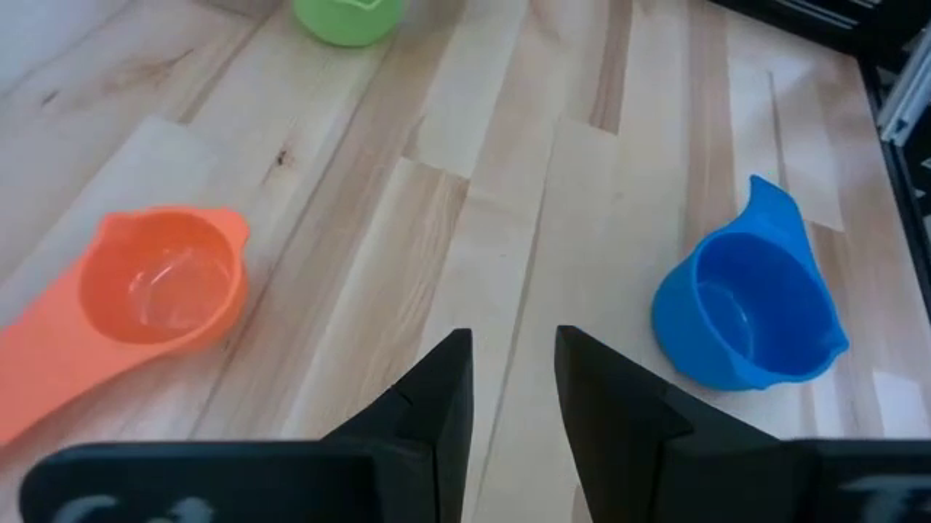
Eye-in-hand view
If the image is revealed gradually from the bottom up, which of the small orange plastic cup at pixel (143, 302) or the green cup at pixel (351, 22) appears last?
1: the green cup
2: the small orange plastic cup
1
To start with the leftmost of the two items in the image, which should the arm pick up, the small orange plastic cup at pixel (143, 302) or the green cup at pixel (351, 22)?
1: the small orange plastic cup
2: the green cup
1
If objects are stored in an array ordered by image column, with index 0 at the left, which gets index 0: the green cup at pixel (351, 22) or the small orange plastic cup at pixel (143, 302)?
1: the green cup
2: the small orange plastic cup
2
